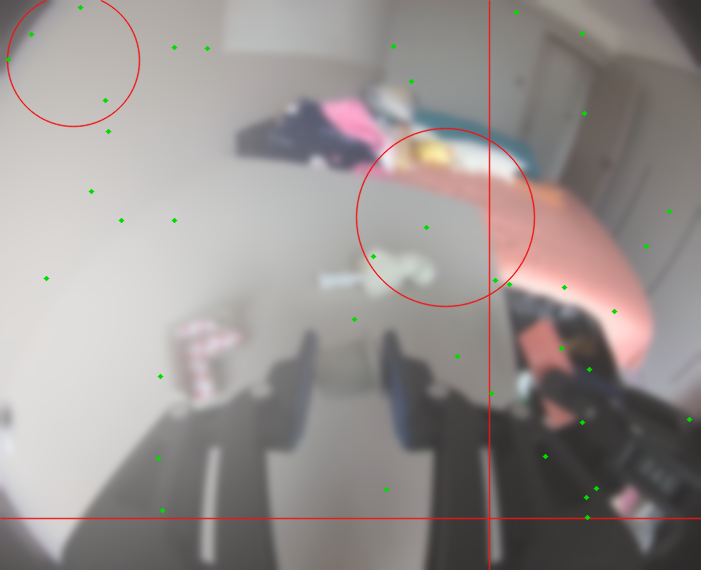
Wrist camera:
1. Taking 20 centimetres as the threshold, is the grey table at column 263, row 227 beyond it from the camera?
yes
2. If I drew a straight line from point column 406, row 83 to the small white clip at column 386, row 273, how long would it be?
About 283.8 centimetres, straight-line.
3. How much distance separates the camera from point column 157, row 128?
About 27.0 centimetres.
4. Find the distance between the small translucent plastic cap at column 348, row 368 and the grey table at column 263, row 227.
I get 24.4 centimetres.
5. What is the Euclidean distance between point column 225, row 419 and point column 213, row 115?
They're about 50.8 centimetres apart.
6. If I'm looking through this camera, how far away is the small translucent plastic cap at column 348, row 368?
About 9.6 centimetres from the camera.
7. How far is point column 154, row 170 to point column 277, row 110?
My estimate is 41.7 centimetres.
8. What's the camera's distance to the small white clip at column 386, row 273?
I'd say 23.4 centimetres.
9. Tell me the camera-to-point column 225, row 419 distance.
It's roughly 6.2 centimetres from the lens.
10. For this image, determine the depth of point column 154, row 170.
It's 29.9 centimetres away.
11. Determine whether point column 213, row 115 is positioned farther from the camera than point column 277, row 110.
no
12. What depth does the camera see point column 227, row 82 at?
Its depth is about 36.7 centimetres.
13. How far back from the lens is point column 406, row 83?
About 219.1 centimetres from the camera.
